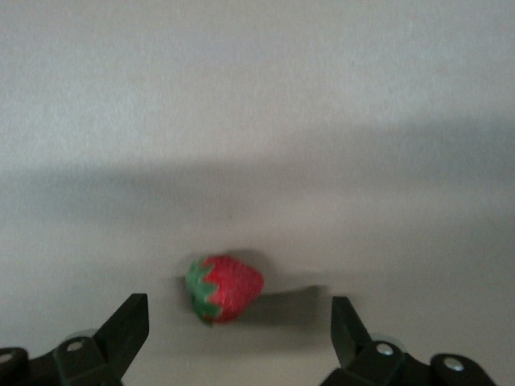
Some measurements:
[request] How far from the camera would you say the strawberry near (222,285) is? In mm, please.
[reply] I'd say 137 mm.
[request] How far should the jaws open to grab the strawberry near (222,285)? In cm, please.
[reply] Around 3.5 cm, I'd say.
